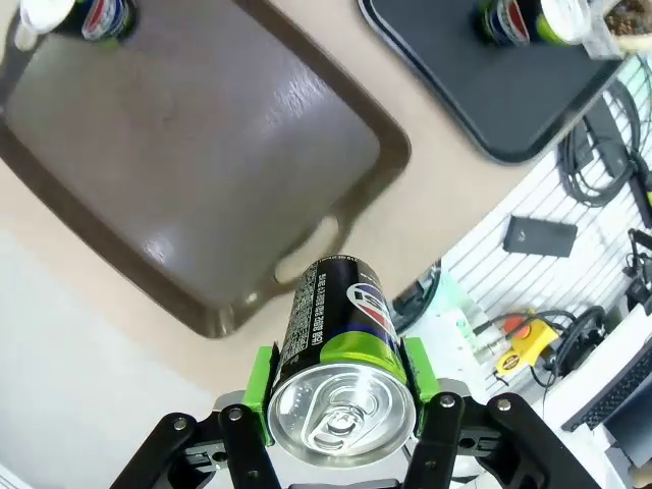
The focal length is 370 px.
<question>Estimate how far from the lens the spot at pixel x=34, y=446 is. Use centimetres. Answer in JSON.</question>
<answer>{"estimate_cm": 49.7}</answer>
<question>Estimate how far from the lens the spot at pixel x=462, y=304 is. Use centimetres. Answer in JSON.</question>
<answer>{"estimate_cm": 57.6}</answer>
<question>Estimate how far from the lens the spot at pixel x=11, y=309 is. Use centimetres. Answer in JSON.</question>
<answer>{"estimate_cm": 37.2}</answer>
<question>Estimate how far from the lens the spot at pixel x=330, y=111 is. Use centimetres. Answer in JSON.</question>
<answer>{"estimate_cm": 31.5}</answer>
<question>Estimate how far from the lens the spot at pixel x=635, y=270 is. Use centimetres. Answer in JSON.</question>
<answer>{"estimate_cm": 54.1}</answer>
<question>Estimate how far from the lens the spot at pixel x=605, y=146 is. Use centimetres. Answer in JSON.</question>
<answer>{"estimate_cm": 48.9}</answer>
